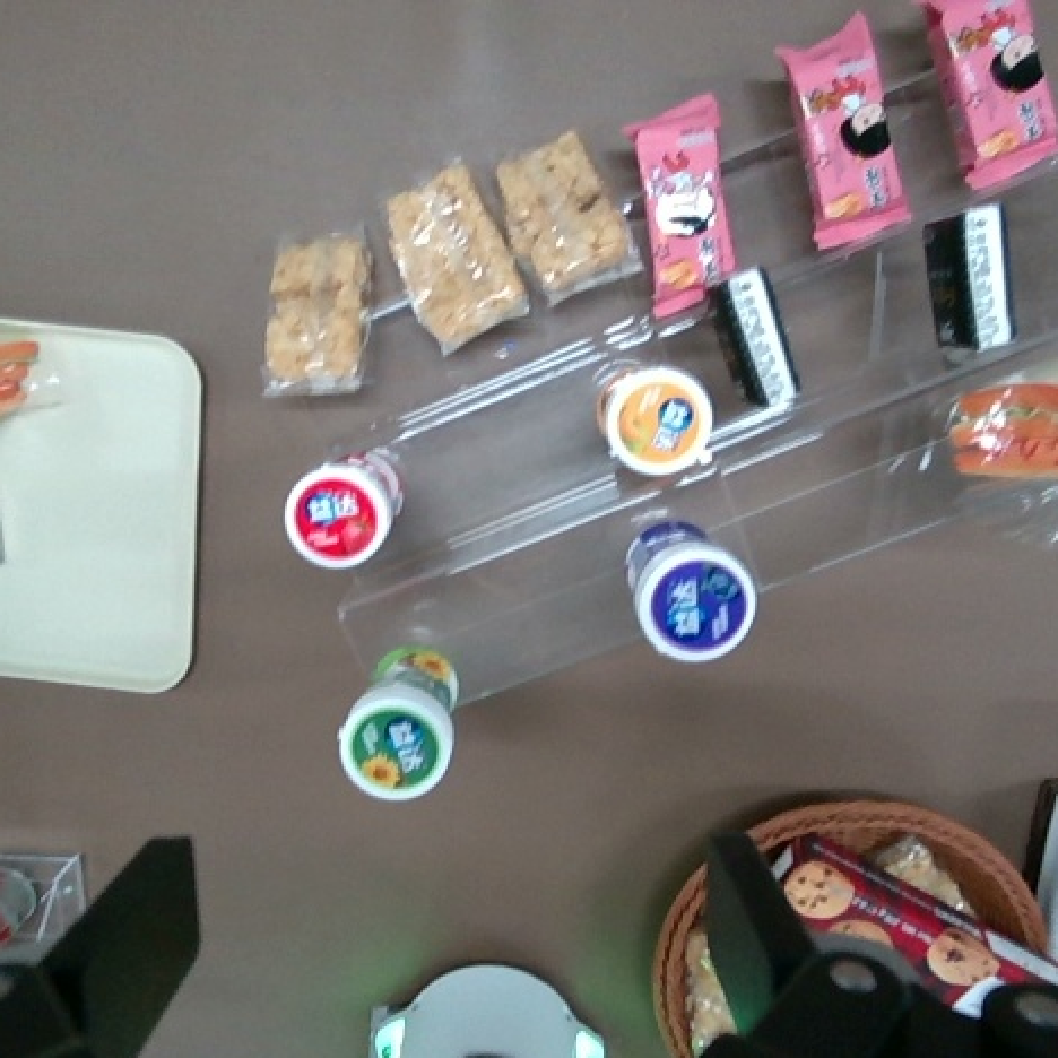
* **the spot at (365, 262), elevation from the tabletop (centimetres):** 2
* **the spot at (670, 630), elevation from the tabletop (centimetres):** 23
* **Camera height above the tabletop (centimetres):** 63
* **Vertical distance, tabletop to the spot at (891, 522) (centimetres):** 0
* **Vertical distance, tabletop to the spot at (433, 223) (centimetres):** 3
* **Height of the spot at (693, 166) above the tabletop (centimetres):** 6
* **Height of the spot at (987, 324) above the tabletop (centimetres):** 14
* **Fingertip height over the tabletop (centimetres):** 49
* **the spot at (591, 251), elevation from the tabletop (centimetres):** 6
